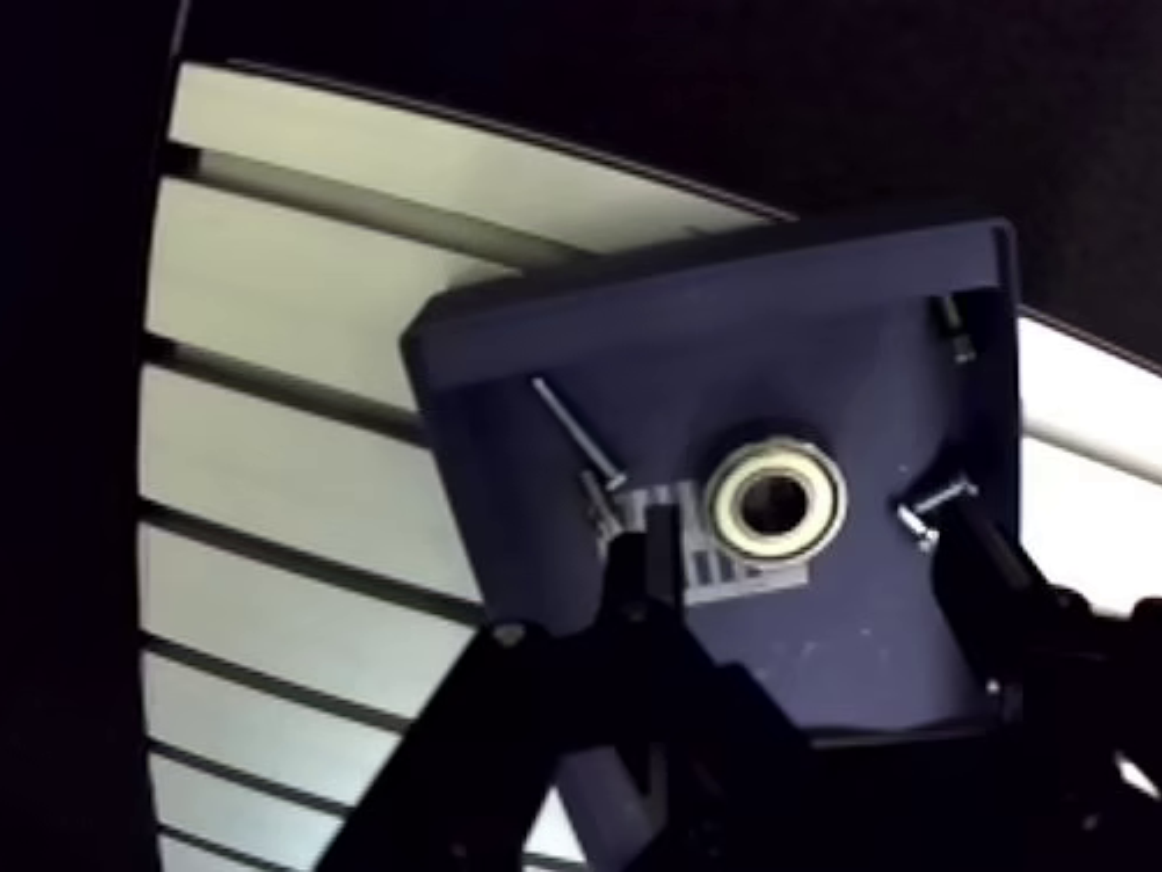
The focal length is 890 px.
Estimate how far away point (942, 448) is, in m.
0.210
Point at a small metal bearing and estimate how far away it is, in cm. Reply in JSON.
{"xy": [778, 485], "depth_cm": 21.2}
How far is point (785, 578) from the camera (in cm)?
22.6
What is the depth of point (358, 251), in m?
0.196
